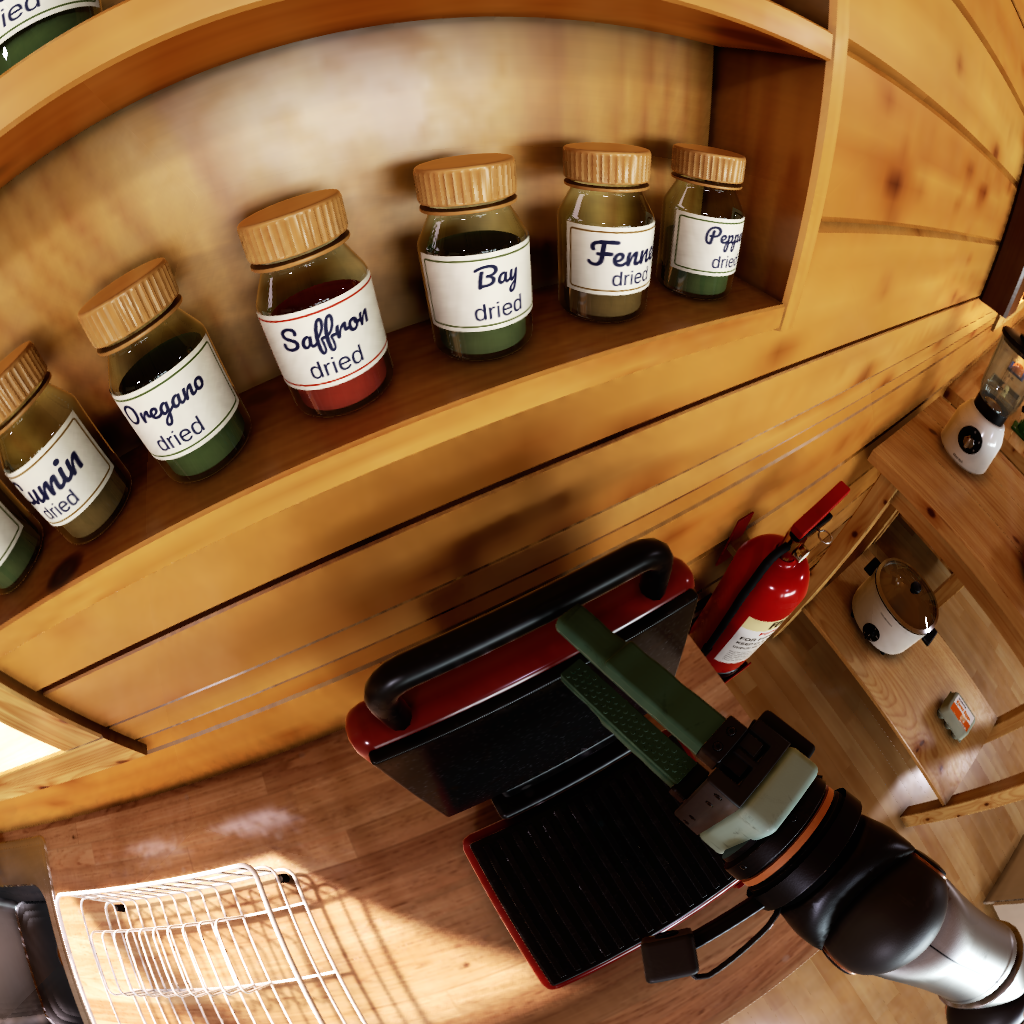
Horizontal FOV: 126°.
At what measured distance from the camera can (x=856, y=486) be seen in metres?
1.131

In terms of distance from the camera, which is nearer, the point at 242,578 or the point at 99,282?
the point at 99,282

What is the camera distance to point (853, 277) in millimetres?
398

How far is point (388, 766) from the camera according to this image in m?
0.287

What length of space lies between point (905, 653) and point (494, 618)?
1674 mm

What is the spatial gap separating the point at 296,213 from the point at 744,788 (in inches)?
10.53

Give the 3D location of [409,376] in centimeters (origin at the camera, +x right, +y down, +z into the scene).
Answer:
(-4.4, -5.9, 19.3)

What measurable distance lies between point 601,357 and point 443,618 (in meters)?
0.358

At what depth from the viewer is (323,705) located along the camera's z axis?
505mm

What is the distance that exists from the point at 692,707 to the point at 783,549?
54.2 cm

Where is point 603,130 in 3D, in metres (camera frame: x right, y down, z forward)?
(0.048, -0.200, 0.183)

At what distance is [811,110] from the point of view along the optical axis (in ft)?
0.454

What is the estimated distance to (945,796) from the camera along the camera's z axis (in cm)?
81.0

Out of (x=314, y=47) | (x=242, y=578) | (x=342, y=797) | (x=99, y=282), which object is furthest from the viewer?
(x=342, y=797)

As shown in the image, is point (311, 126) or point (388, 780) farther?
point (388, 780)

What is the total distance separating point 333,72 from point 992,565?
125.5 cm

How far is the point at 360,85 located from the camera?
126 mm

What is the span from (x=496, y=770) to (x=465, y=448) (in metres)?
0.282

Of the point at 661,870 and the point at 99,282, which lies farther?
the point at 661,870

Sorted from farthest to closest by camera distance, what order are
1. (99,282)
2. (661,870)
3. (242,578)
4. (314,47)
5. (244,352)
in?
(661,870)
(242,578)
(244,352)
(99,282)
(314,47)

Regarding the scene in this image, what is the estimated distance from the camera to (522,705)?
312 millimetres

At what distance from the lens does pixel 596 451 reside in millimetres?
403

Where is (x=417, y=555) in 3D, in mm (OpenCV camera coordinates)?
(-80, 37, 387)
